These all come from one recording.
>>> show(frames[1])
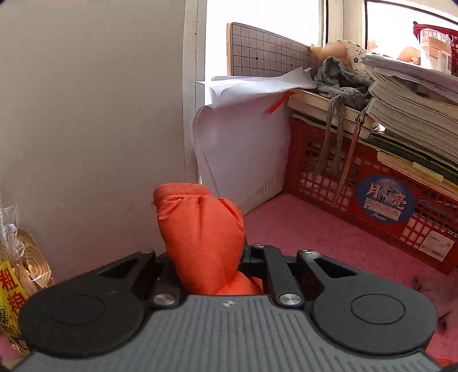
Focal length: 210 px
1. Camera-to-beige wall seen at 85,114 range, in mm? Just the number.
135
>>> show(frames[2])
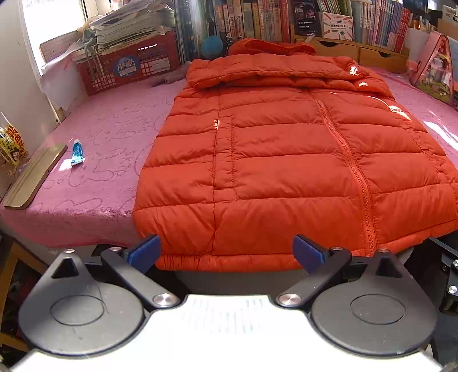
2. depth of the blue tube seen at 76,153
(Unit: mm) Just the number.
317
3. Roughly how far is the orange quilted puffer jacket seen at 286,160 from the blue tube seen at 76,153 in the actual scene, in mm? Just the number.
354
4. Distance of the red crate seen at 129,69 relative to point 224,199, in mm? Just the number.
647
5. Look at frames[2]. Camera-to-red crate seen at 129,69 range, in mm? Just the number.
581
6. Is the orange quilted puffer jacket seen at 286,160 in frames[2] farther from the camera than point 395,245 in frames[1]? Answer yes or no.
no
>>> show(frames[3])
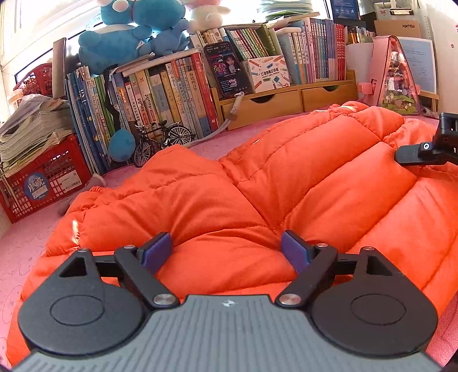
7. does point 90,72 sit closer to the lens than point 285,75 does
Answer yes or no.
yes
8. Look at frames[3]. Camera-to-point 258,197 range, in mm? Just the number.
177
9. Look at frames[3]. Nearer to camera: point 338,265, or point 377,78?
point 338,265
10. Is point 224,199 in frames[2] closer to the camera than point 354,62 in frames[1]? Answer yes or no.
yes
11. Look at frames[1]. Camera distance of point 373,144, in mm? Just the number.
214
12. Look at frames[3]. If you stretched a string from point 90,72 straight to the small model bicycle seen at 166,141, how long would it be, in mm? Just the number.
281
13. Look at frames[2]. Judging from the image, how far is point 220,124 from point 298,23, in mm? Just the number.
546
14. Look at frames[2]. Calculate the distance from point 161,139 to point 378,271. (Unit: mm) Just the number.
271
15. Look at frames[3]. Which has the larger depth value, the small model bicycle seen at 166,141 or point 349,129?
small model bicycle seen at 166,141
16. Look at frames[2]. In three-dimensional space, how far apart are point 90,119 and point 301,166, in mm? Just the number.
489
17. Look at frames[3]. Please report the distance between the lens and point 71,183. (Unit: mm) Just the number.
442
